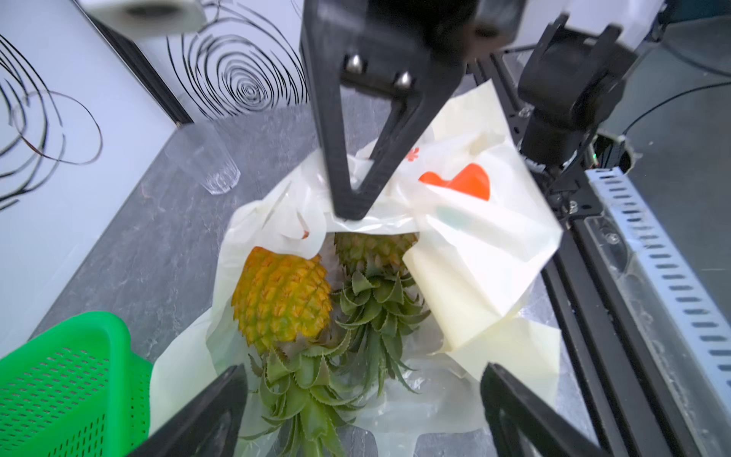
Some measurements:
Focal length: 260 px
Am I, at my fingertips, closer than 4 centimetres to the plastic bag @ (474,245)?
no
